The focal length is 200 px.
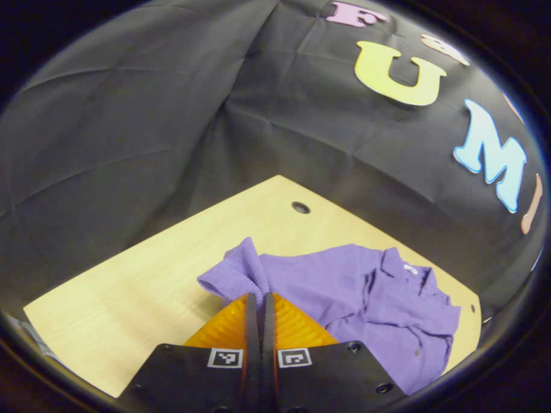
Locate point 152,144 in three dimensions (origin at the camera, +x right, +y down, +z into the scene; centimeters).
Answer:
(-47.3, -28.6, 60.7)

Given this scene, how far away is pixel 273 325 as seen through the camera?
90 mm

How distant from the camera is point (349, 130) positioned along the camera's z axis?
0.575 m

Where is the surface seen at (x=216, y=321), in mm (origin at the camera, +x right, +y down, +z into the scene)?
(-34, 77, 91)

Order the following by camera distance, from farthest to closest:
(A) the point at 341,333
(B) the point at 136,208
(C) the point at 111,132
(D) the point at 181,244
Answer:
(B) the point at 136,208 > (C) the point at 111,132 > (D) the point at 181,244 > (A) the point at 341,333

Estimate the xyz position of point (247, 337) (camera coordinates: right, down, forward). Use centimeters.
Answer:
(-1.2, 7.4, 7.5)

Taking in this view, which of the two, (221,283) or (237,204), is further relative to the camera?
(237,204)

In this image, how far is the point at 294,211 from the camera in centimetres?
51.3

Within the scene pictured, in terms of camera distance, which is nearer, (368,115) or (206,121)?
(368,115)

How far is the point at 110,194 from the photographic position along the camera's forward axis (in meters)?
0.533

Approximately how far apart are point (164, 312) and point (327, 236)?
39.0 centimetres

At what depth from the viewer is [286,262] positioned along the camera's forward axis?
32.2cm

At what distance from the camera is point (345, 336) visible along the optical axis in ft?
0.636

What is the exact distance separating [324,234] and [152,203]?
0.740 metres

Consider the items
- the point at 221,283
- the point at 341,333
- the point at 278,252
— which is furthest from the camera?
the point at 278,252

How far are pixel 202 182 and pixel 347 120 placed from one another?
0.781 meters

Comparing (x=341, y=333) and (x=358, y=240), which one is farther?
(x=358, y=240)

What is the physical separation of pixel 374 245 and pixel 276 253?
321 mm

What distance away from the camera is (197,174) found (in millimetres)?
911

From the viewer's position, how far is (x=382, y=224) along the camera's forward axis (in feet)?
1.956

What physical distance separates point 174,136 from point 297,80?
564mm

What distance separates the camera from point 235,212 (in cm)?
42.0

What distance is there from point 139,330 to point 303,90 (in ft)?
2.824
